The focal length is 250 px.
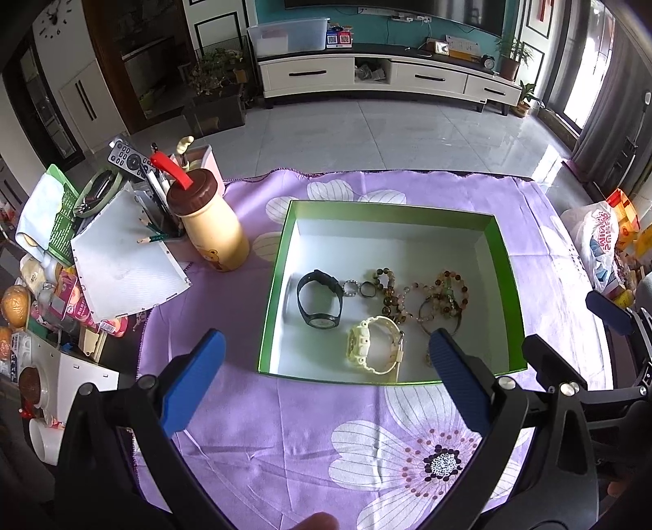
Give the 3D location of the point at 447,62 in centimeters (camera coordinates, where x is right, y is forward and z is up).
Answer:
(83.5, 117.4, 134.9)

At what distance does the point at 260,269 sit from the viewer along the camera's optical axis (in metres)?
0.34

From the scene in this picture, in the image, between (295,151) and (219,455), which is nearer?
(219,455)

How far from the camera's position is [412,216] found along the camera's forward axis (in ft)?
1.01

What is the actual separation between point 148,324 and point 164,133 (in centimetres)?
196.6

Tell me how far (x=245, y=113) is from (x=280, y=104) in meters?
0.25

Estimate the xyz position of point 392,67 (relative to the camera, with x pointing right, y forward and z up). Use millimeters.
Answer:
(435, 1254, 1253)

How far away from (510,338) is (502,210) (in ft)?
0.90

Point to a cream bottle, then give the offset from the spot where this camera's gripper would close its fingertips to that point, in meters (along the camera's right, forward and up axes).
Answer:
(212, 228), offset (-0.134, 0.142, 0.070)

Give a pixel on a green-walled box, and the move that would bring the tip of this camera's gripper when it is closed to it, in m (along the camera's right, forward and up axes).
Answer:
(501, 261), offset (0.224, 0.133, 0.031)

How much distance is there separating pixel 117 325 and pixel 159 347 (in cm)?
9.2

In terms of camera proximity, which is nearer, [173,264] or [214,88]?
[173,264]

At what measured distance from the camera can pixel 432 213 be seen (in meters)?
0.29

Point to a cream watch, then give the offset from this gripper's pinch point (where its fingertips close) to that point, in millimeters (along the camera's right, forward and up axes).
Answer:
(375, 344), offset (59, 149, -67)

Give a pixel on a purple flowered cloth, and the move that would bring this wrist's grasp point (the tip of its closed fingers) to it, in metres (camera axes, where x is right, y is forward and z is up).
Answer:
(252,411), offset (-0.084, 0.111, -0.143)

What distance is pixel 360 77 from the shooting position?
1370 mm

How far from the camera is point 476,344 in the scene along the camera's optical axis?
0.27m

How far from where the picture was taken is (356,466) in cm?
20.5

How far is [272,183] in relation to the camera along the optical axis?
414 mm

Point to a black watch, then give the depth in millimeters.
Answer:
(318,299), 313 millimeters

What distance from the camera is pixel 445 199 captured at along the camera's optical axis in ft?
1.30

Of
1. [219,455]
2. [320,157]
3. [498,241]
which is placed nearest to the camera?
[219,455]
